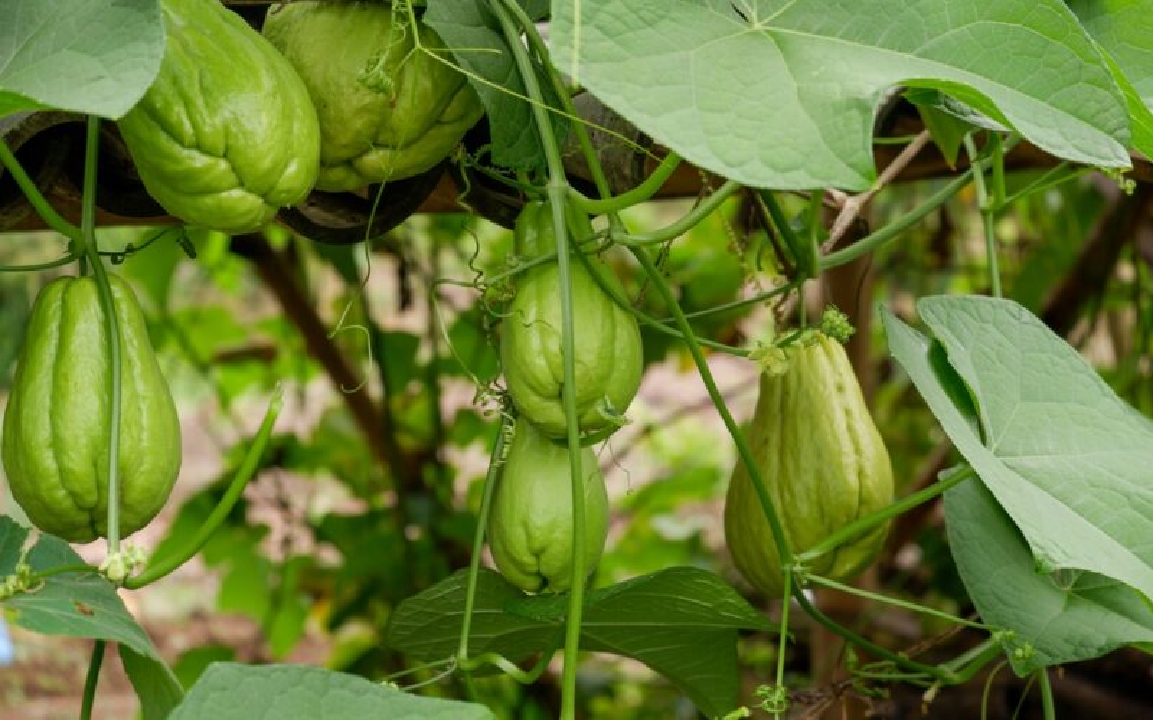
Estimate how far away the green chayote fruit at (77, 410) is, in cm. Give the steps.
Endpoints: (85, 276), (85, 544)
Physical span ≈ 13.4 cm
Apparent span = 544 − 276 = 268 px
Focal length ≈ 3550 px
Depth = focal length × physical span ÷ apparent span = 3550 × 13.4 ÷ 268 = 177.5 cm
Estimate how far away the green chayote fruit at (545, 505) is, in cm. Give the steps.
Endpoints: (529, 424), (529, 593)
Physical span ≈ 8.9 cm
Apparent span = 593 − 424 = 169 px
Depth = focal length × physical span ÷ apparent span = 3550 × 8.9 ÷ 169 = 187.0 cm
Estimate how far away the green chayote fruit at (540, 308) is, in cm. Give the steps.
Endpoints: (547, 202), (547, 436)
Physical span ≈ 11.9 cm
Apparent span = 436 − 202 = 234 px
Depth = focal length × physical span ÷ apparent span = 3550 × 11.9 ÷ 234 = 180.5 cm
